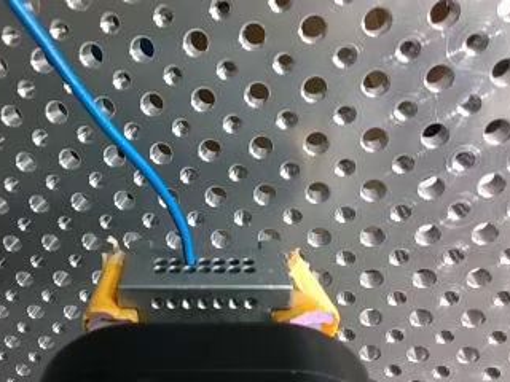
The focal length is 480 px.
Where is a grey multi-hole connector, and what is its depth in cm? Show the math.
Position in the image: (225, 290)
Opposite edges: (120, 283), (290, 283)
Size in pixels = 290 - 120 = 170 px
Actual size: about 4.0 cm
Distance from the camera = focal length * actual size / size in pixels = 480 * 4.0 / 170 = 11.3 cm
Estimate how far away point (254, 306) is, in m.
0.114
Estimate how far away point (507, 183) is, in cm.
17.2
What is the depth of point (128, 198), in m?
0.210
